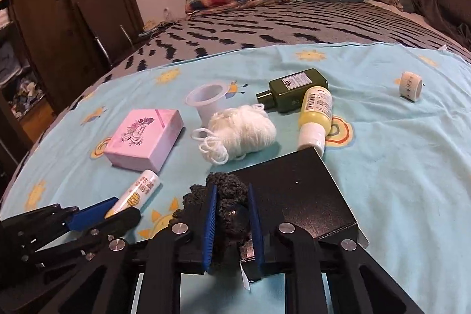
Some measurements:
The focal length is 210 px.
If something were placed exactly halfway between the yellow bottle seen at x=317, y=106 and the white yarn ball, would it appear to the right of the yellow bottle seen at x=317, y=106?
=> no
If this picture were rotated 180 degrees, would the yellow bottle seen at x=317, y=106 end up to the left or right of the white yarn ball?
=> left
